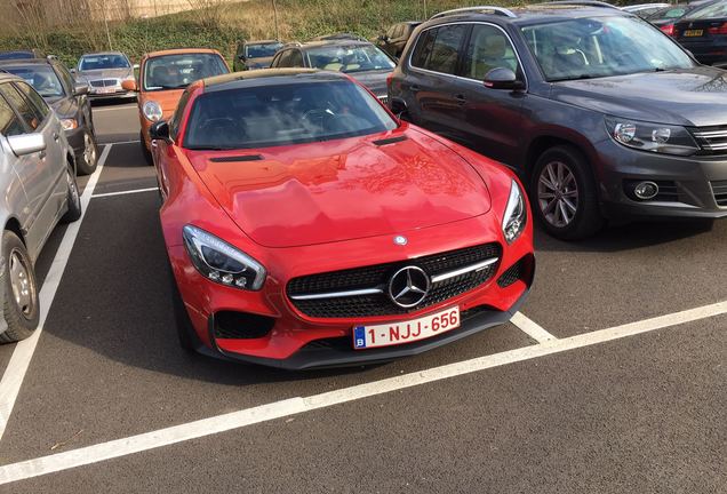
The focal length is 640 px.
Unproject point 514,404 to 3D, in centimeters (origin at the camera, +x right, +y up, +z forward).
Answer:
(74, -77, 312)

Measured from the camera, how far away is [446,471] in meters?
2.70

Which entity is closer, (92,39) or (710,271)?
(710,271)

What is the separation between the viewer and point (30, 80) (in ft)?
33.0

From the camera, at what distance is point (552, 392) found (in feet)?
10.5

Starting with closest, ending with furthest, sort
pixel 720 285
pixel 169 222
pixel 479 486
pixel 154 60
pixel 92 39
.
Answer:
pixel 479 486
pixel 169 222
pixel 720 285
pixel 154 60
pixel 92 39

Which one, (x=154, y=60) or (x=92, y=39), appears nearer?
(x=154, y=60)

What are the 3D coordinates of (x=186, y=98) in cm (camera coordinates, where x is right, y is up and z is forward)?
(-145, 121, 521)

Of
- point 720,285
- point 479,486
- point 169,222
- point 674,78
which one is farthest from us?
point 674,78

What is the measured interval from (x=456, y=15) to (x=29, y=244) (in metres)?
4.70

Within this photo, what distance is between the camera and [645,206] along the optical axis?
460 centimetres

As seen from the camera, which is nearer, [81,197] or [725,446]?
[725,446]

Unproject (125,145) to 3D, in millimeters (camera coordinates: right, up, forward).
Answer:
(-4412, 1873, 11797)

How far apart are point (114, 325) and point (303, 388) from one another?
159 centimetres

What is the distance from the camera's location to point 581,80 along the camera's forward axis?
5.27 metres

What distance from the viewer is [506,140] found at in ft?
18.7

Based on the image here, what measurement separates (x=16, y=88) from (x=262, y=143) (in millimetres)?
3094

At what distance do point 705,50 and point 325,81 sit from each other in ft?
31.7

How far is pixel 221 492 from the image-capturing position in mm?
2660

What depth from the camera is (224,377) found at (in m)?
3.51

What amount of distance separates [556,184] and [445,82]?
190cm

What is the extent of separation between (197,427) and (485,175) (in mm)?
2154

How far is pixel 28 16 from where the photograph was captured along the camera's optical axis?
3131 cm
